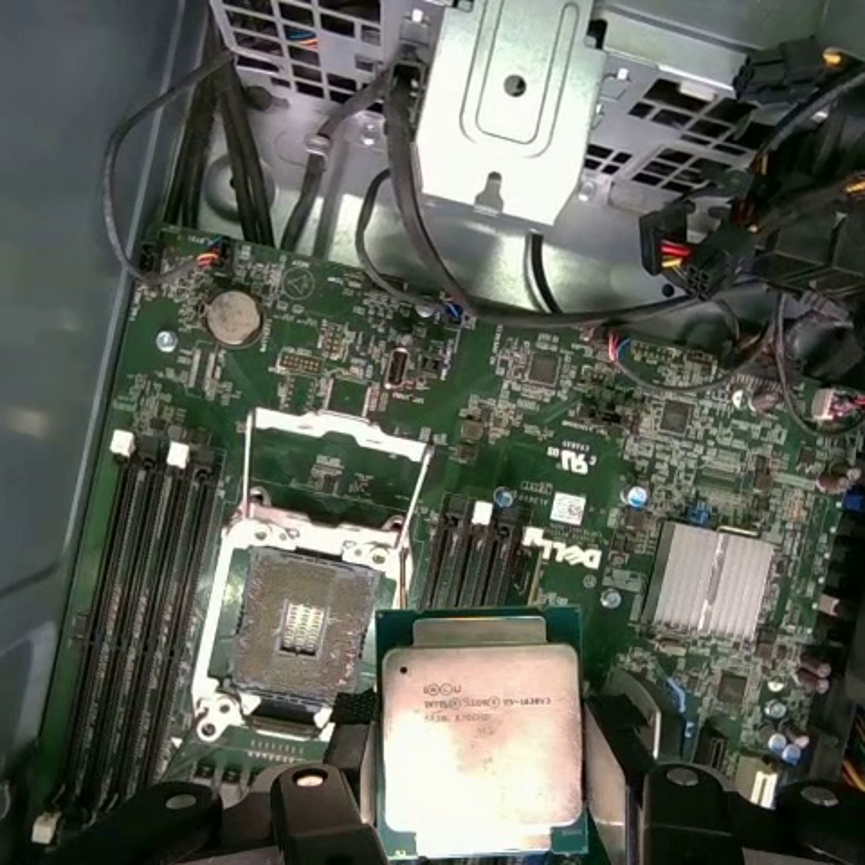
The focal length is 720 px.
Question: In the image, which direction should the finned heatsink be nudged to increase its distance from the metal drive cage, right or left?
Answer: right

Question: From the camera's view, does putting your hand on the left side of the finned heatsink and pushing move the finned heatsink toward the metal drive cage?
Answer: no

